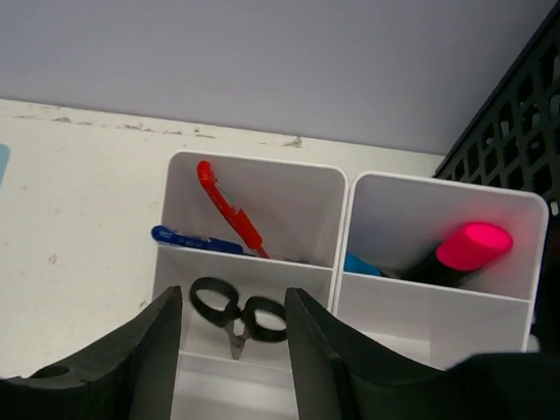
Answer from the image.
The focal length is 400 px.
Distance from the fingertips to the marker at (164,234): 7.2 cm.
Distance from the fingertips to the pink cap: 14.8 cm.
